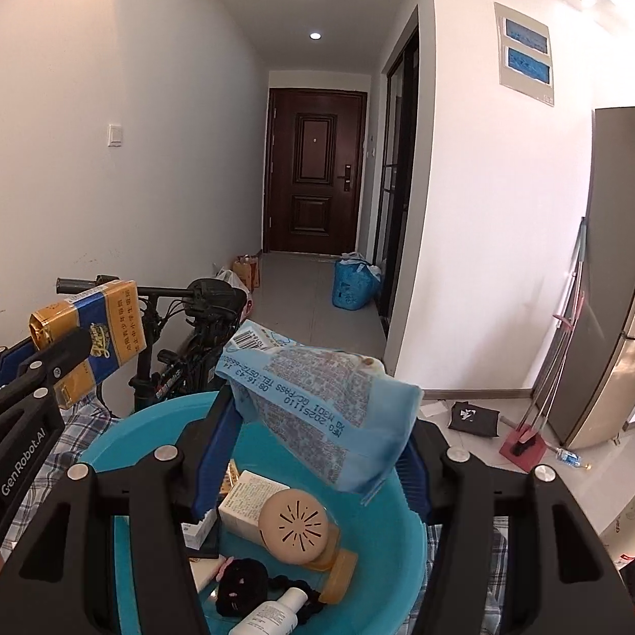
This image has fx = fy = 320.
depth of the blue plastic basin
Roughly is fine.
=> That's 0.23 m.
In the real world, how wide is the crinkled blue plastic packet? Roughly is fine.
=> About 0.04 m, judging by the image.
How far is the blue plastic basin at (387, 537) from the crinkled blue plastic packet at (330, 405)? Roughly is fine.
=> About 0.24 m apart.
